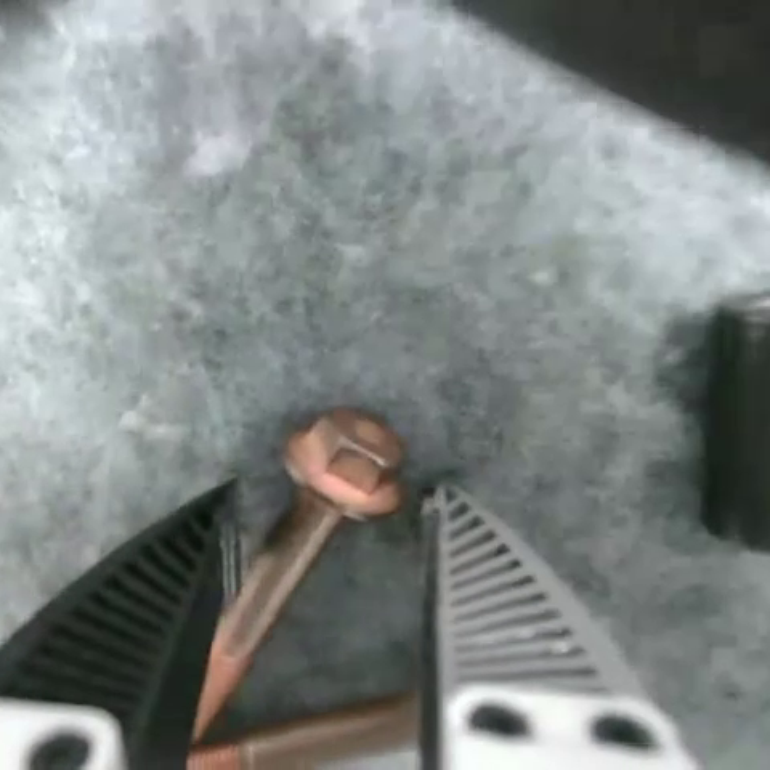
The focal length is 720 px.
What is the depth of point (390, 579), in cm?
13.6
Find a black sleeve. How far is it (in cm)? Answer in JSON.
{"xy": [754, 419], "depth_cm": 11.1}
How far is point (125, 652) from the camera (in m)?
0.09
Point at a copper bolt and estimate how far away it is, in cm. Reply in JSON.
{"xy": [289, 563], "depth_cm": 13.0}
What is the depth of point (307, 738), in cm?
14.0
